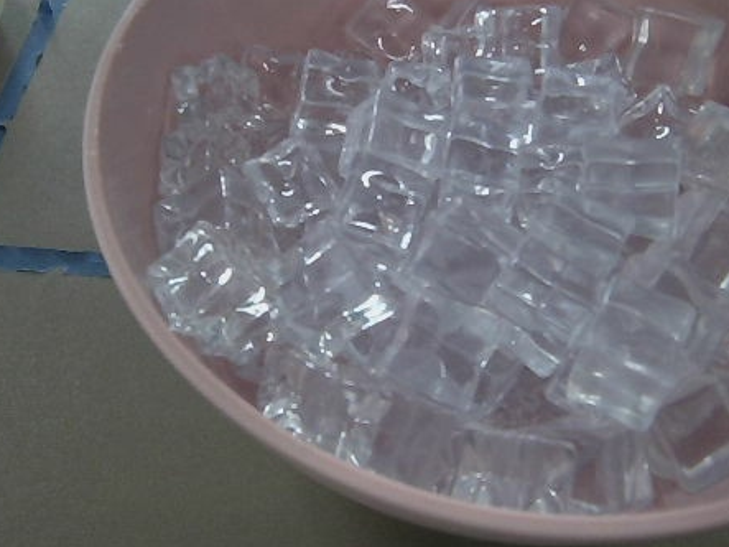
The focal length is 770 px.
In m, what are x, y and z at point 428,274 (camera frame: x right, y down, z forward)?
(0.016, 0.000, 0.188)

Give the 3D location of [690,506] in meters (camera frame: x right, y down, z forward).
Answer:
(0.054, 0.039, 0.129)

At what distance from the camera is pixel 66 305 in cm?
25.6

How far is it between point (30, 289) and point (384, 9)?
15.0 centimetres

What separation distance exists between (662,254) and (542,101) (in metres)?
0.056

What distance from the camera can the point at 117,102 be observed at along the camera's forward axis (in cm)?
18.0

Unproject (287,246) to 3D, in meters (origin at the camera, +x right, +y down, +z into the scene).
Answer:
(-0.019, -0.007, 0.191)

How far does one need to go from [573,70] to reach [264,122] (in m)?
0.093

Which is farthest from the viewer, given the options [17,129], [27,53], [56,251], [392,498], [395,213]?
[27,53]

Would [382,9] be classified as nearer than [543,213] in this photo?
No

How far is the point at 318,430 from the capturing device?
159mm

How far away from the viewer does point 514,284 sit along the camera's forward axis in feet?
0.617

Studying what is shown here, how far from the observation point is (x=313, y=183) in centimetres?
20.1

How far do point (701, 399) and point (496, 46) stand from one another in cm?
11.7

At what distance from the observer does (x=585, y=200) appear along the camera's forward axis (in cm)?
20.1

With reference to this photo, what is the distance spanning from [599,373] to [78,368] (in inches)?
6.28

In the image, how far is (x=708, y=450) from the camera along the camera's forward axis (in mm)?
171

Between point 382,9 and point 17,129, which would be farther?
point 17,129

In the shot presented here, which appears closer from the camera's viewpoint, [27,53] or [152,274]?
[152,274]

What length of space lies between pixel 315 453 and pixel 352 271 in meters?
0.062

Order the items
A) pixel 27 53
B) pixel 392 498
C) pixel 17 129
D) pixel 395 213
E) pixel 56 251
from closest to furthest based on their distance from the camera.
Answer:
pixel 392 498 < pixel 395 213 < pixel 56 251 < pixel 17 129 < pixel 27 53

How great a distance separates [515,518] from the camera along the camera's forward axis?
128mm

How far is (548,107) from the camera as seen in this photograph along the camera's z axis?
0.713 feet
